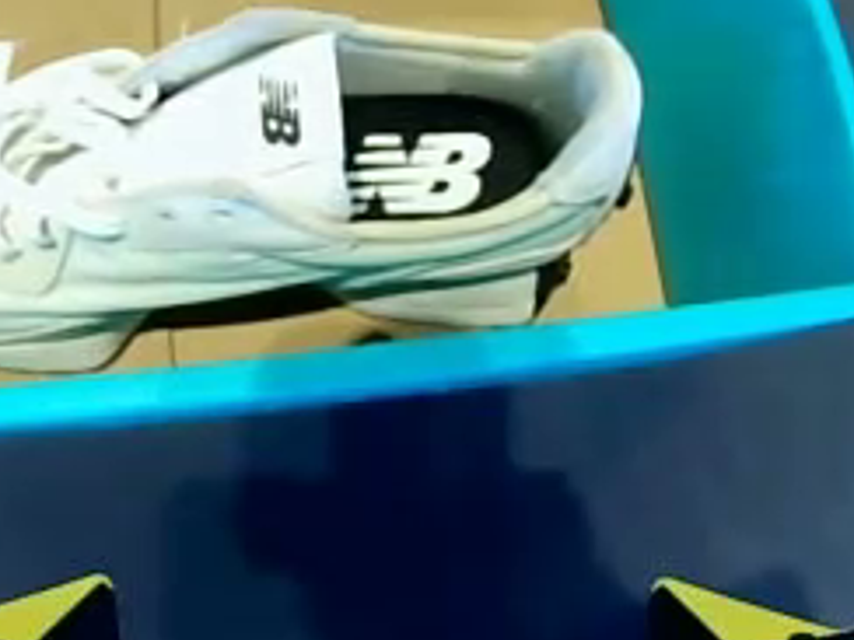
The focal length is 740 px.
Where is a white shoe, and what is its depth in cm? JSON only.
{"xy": [386, 166], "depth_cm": 25.4}
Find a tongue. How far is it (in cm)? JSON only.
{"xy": [260, 127], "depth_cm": 18.6}
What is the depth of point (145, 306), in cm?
21.5
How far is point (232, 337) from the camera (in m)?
0.288
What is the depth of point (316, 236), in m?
0.187
